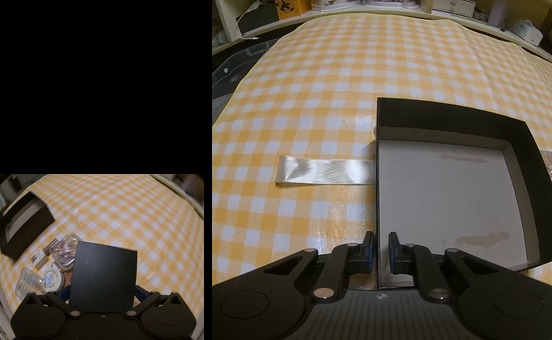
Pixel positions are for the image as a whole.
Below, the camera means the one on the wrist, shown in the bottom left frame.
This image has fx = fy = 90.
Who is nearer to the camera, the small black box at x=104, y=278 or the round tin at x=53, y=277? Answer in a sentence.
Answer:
Of the round tin at x=53, y=277 and the small black box at x=104, y=278, the one nearer the lens is the small black box.
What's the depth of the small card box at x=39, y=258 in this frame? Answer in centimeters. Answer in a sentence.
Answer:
The small card box at x=39, y=258 has a depth from the camera of 18.8 centimeters.
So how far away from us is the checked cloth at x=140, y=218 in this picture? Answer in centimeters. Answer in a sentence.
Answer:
The depth of the checked cloth at x=140, y=218 is 22.2 centimeters.
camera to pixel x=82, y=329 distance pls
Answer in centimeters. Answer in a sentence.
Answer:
Relative to the camera, pixel x=82, y=329 sits at a depth of 4.1 centimeters.
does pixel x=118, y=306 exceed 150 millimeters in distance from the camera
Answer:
No.
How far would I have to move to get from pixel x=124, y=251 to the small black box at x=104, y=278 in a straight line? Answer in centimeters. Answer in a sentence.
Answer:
As the crow flies, pixel x=124, y=251 to the small black box at x=104, y=278 is 4.2 centimeters.
